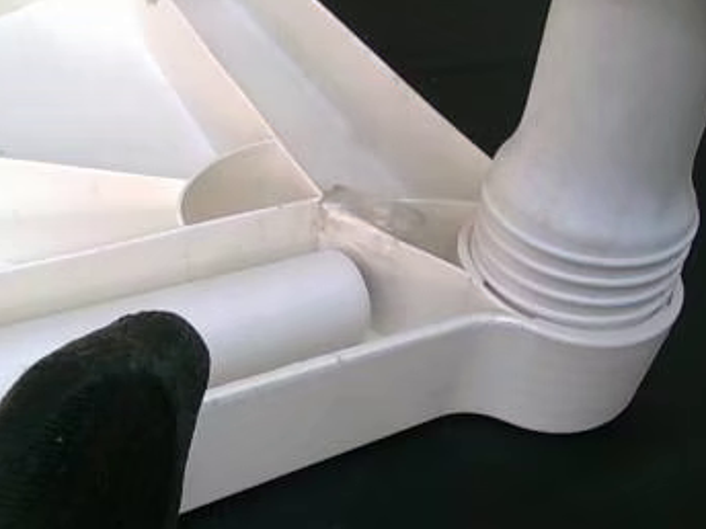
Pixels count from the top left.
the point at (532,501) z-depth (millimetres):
192
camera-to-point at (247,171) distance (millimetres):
225
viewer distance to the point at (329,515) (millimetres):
185
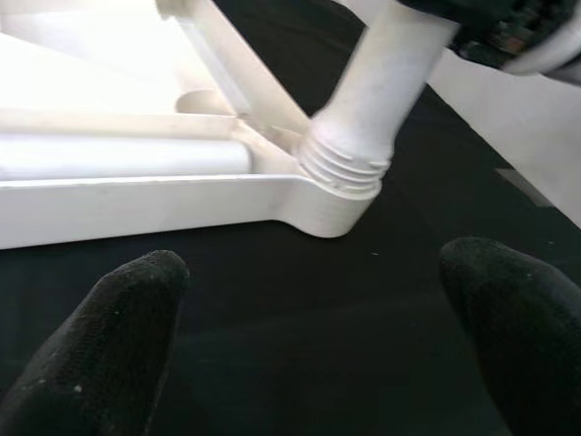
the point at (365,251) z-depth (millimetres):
245
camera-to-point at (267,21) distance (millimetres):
488
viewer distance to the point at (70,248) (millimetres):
176
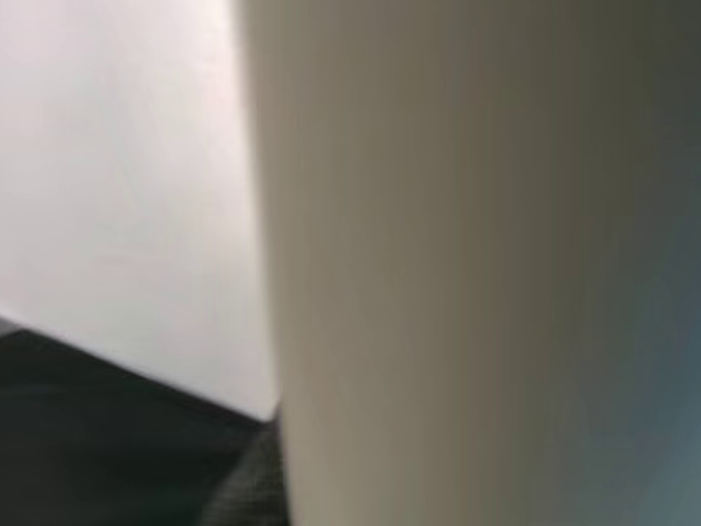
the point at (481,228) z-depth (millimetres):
62
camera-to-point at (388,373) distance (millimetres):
60
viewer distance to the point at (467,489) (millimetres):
59
